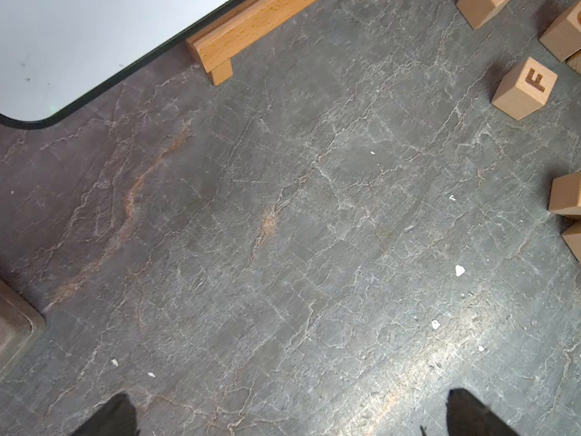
Before approaching the whiteboard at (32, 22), the arm must first move 5.5 inches to the left and 4.1 inches up.
The forward offset of the whiteboard from the gripper's fingertips along the gripper's pointing direction is 5.4 inches.
